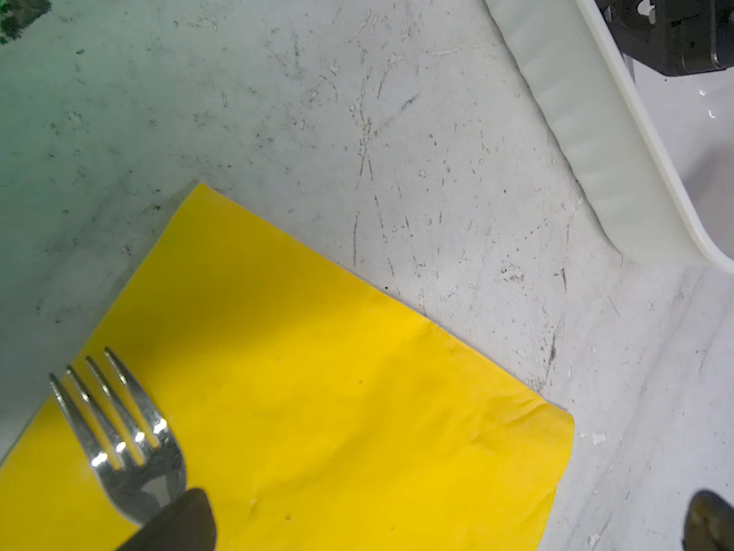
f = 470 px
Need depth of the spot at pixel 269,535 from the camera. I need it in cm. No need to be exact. around 19 cm
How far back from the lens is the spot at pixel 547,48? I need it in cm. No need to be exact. around 21 cm
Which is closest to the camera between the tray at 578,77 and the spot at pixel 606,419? the tray at 578,77
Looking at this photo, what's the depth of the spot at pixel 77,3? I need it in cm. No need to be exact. around 18 cm
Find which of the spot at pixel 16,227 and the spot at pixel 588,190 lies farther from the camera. the spot at pixel 588,190
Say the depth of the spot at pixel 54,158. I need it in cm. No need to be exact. around 18 cm
